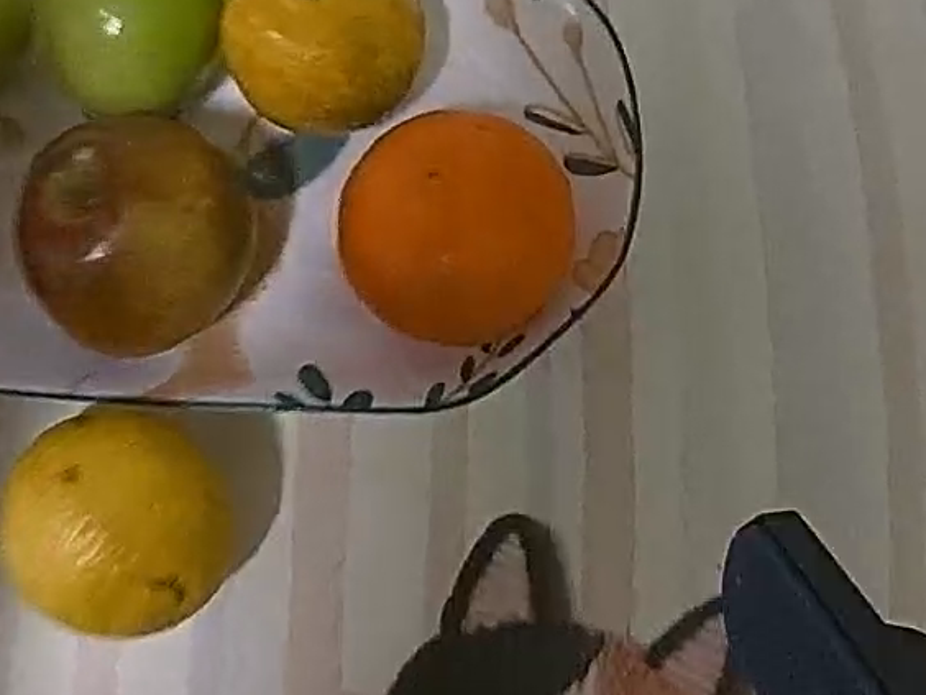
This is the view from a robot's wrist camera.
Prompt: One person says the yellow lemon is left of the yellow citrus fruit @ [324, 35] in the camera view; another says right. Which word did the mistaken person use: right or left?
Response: Right

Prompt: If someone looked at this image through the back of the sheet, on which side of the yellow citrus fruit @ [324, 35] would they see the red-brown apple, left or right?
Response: Right

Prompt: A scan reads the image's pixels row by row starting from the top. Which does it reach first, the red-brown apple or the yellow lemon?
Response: The red-brown apple

